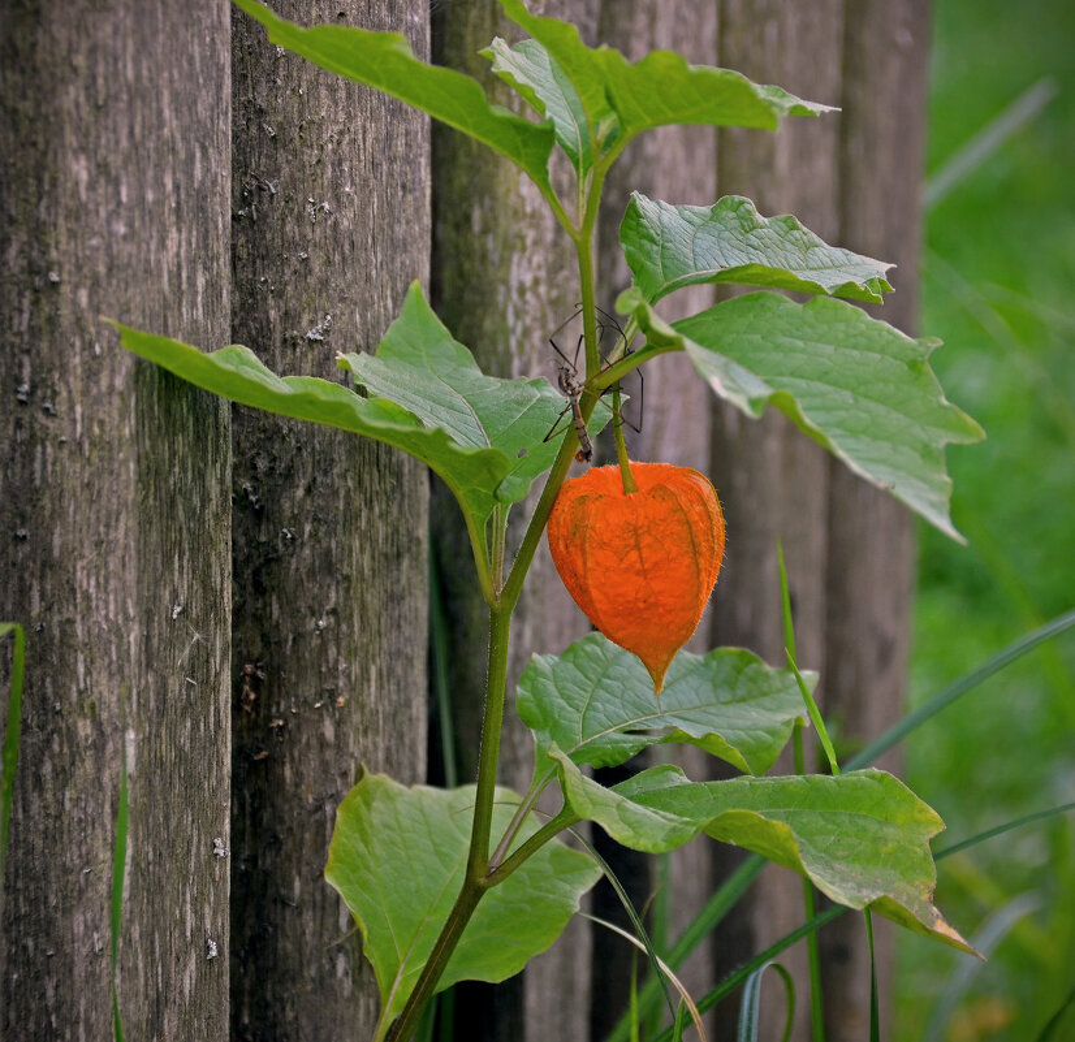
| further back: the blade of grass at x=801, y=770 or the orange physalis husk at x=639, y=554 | The blade of grass |
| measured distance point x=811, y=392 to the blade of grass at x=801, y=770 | 0.15 m |
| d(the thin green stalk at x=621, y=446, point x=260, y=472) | 0.11 m |
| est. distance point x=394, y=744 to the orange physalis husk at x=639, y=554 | 0.14 m |
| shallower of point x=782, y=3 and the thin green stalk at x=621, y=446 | The thin green stalk at x=621, y=446 |
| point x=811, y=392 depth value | 0.37 m |
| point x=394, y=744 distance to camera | 0.51 m |
